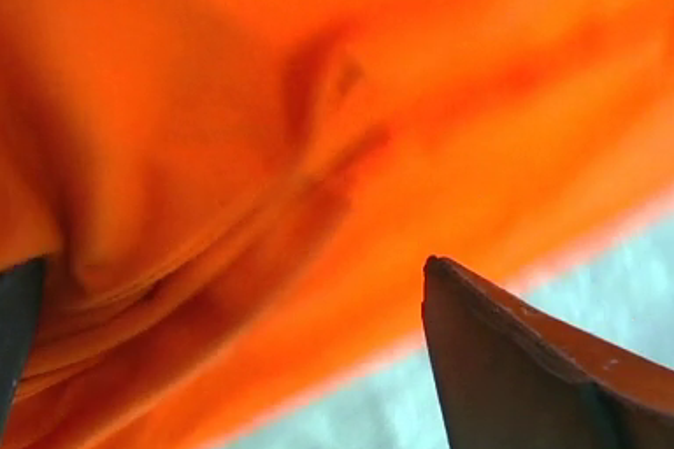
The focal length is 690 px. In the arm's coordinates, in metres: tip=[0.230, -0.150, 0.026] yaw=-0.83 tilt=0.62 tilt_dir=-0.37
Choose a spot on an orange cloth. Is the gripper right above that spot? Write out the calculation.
Orange cloth: at (281, 30)
Going straight down, the gripper lands at: (199, 240)
Offset right in the picture: about 0.027 m
Offset up in the picture: about 0.042 m
Picture right, in the arm's axes = (cos(yaw), sin(yaw)) = (cos(-0.83), sin(-0.83)) = (0.675, -0.738)
Picture up, in the arm's axes = (-sin(yaw), cos(yaw)) = (0.738, 0.675)
Move = offset right * picture right + offset up * picture up = 0.027 * (0.675, -0.738) + 0.042 * (0.738, 0.675) = (0.049, 0.008) m
Target = tip + move = (0.230, -0.150) + (0.049, 0.008) = (0.279, -0.142) m
Distance to move = sqrt(0.049^2 + 0.008^2) = 0.050 m
Lined up (within 0.02 m)? 0.050 >= 0.02, so no
